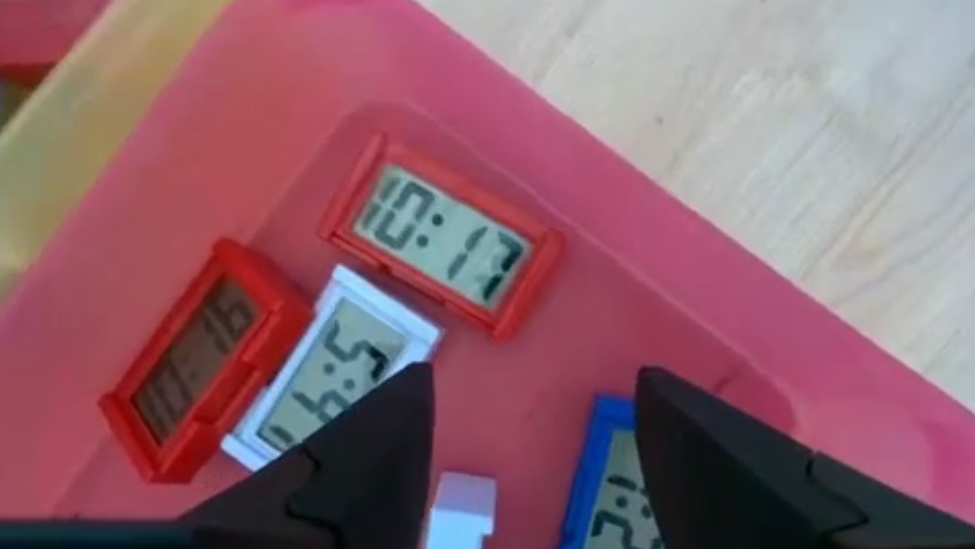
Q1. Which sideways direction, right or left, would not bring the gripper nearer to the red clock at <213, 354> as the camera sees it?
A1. right

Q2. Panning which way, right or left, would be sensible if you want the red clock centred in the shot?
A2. left

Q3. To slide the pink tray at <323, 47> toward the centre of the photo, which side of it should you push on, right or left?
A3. left

